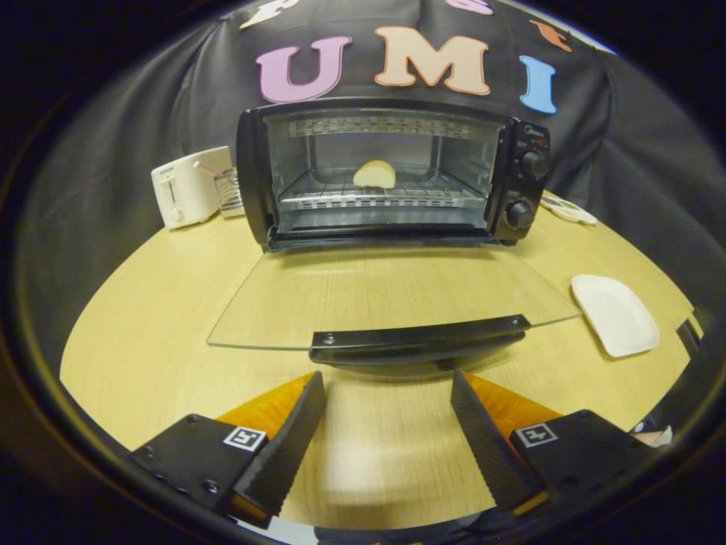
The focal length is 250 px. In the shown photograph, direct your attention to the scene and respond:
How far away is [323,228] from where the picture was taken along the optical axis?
25.8 centimetres

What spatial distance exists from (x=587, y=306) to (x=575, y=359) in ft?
0.264

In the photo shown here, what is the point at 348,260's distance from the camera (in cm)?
26.7

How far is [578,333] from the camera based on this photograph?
165 millimetres

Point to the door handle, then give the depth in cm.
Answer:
(420,341), 13.4 cm

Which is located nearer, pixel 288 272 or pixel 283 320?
pixel 283 320

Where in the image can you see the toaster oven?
(394, 169)

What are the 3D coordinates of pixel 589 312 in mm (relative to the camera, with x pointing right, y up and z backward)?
(233, -45, -173)

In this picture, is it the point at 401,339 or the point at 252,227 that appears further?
the point at 252,227

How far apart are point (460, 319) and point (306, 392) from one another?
0.460 ft

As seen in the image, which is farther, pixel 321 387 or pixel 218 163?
pixel 218 163

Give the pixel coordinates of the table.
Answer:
(144, 341)

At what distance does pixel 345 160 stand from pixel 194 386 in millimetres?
409

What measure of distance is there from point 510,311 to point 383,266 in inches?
5.43

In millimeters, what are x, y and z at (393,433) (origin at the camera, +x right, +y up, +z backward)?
(15, -111, -119)

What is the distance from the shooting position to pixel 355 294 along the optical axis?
0.223m

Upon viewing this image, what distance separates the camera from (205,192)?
0.363 m

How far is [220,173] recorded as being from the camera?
35.2 cm

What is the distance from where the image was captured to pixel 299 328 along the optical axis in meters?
0.191

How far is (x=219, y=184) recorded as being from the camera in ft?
1.205
